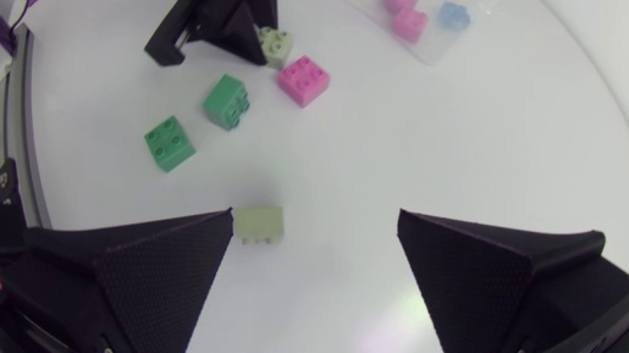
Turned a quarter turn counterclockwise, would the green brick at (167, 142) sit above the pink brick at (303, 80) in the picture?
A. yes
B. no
B
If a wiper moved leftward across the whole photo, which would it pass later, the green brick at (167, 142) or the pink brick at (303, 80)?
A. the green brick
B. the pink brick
A
